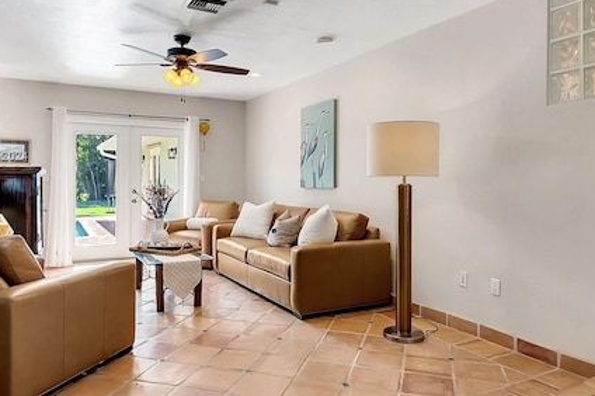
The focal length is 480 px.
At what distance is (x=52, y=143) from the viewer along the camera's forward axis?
247 inches

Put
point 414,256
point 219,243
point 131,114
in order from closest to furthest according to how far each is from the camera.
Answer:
point 414,256 → point 219,243 → point 131,114

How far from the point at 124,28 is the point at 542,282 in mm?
3627

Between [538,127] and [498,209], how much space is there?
24.8 inches

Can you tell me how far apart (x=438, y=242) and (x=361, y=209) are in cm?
113

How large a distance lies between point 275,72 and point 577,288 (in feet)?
12.5

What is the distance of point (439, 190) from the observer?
3876 millimetres

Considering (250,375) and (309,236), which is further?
(309,236)

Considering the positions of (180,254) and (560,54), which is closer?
(560,54)

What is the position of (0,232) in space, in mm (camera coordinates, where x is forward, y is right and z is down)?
(3510, -2135, 241)

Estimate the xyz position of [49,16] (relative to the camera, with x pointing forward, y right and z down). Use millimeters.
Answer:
(3603, -1901, -1396)

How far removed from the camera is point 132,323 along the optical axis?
331cm

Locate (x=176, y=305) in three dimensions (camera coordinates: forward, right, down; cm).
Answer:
(447, -110, 96)

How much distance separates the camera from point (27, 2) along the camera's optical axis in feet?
10.9

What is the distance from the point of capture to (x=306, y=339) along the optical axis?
3.61 meters

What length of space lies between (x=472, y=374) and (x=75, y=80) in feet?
18.5

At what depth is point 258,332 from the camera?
3766 mm

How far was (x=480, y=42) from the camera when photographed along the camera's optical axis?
136 inches

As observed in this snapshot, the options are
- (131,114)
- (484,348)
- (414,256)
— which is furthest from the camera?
(131,114)

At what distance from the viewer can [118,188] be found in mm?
6802

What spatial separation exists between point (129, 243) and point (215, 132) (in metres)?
2.05

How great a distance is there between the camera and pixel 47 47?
4.52 metres

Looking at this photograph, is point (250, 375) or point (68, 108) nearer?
point (250, 375)
